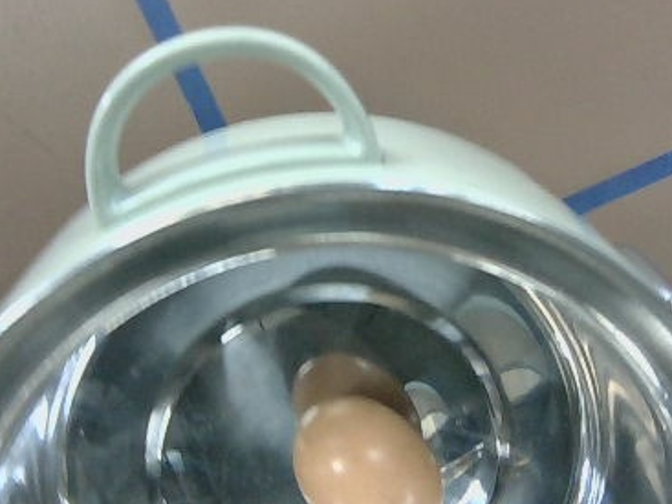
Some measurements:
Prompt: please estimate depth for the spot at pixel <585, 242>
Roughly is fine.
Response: ~213mm

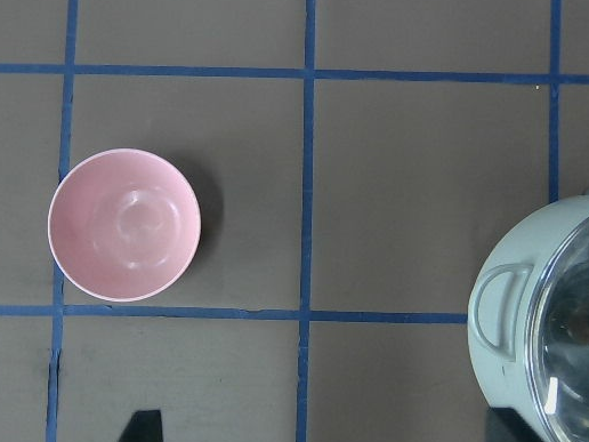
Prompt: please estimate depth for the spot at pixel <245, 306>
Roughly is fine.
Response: ~513mm

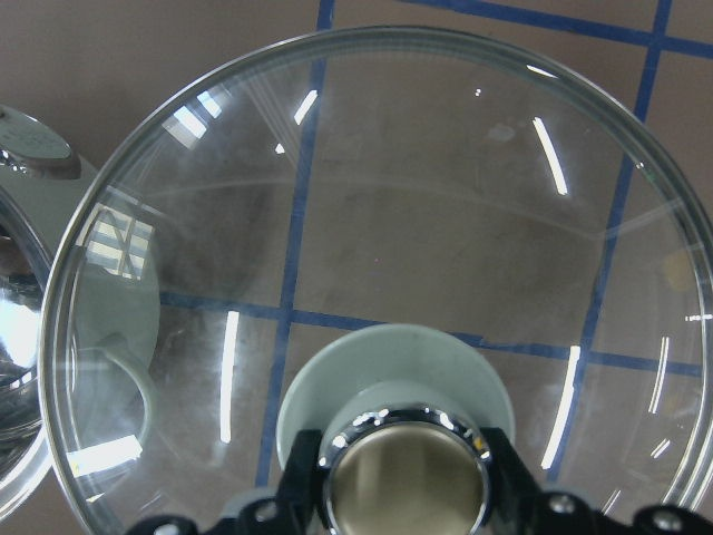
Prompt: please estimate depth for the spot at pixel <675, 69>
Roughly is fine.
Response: ~369mm

